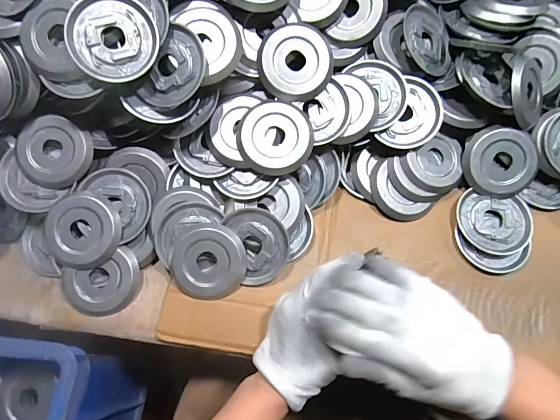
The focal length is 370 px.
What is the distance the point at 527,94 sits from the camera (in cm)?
43.6

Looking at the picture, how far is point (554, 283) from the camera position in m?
0.423

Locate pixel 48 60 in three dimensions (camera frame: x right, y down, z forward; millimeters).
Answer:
(-239, -155, 379)

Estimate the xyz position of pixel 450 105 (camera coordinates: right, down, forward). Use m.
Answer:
(0.205, -0.126, 0.442)

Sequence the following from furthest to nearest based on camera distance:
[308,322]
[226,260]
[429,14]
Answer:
[429,14] > [226,260] > [308,322]

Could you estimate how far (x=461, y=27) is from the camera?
0.462m

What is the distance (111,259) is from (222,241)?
12.8cm

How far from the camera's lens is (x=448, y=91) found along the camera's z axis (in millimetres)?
442

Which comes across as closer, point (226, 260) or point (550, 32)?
point (226, 260)

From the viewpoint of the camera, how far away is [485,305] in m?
0.411

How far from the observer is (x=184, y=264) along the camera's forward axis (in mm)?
408

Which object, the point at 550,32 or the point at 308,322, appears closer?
the point at 308,322

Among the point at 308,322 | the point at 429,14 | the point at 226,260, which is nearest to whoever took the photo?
the point at 308,322

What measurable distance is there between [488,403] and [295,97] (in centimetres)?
34.0

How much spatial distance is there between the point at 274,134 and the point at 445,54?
24.4 centimetres

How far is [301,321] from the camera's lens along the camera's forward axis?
33.2cm

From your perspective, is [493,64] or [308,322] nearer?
[308,322]

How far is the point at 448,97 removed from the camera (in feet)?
1.459

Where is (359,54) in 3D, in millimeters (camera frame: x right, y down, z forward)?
(98, -192, 454)

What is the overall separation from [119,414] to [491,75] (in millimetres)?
655

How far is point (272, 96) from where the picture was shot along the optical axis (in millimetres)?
424

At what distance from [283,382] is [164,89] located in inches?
12.53

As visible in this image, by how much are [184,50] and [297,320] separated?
29.7cm
